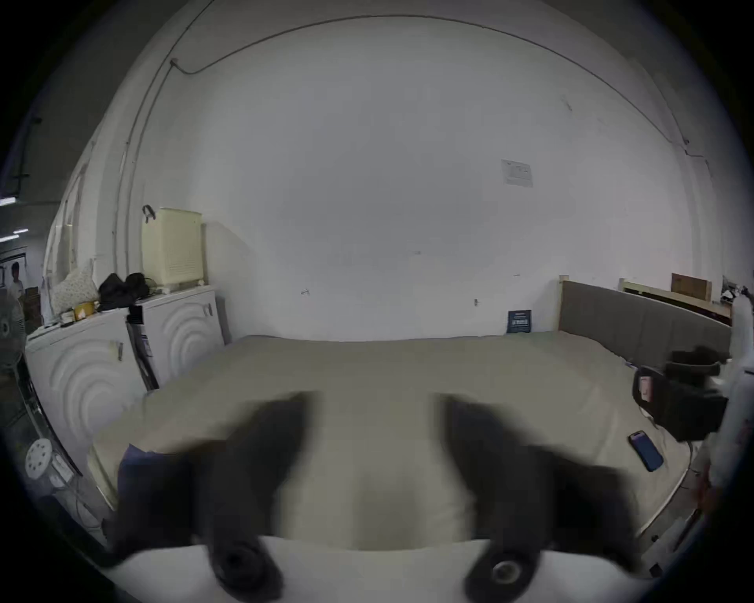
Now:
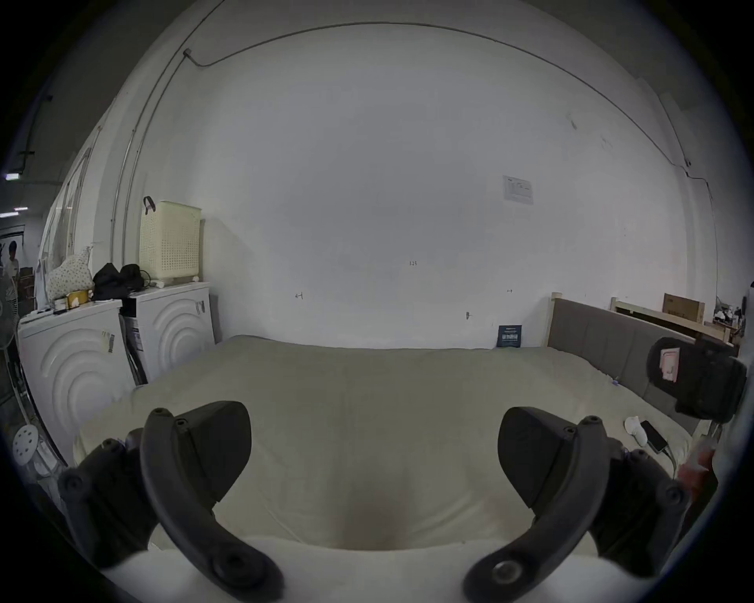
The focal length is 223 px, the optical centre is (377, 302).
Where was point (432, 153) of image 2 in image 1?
[430, 141]
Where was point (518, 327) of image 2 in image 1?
[528, 312]
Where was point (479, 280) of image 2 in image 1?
[486, 266]
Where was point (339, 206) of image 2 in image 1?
[340, 200]
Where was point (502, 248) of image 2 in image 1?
[506, 233]
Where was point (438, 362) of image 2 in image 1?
[449, 350]
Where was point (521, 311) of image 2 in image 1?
[529, 295]
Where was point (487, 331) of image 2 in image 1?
[497, 318]
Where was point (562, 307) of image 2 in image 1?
[570, 290]
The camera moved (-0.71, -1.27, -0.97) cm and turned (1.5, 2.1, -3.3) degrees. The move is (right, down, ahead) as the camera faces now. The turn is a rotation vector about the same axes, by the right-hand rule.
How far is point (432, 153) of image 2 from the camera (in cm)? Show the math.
Match in image 1: (430, 141)
Lens distortion: too large to triangulate
Depth by eye ≈ 108.7 cm
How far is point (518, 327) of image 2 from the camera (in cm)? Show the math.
Match in image 1: (528, 312)
Lens distortion: too large to triangulate
Depth by eye ≈ 123.3 cm
